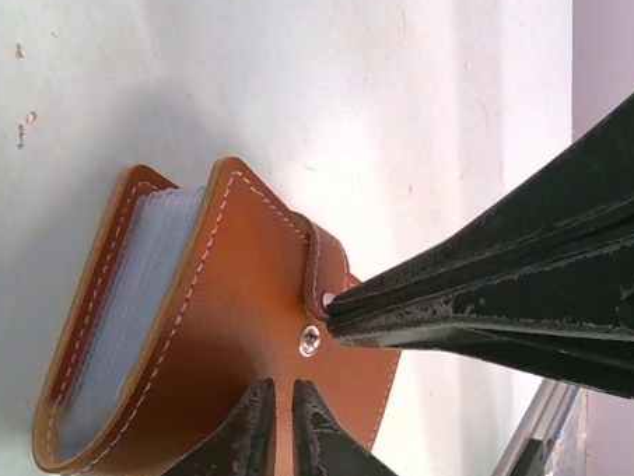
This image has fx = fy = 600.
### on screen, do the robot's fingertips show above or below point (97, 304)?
Below.

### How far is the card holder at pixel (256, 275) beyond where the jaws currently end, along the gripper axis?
Approx. 1.5 cm.

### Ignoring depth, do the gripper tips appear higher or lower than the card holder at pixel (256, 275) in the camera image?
Lower.

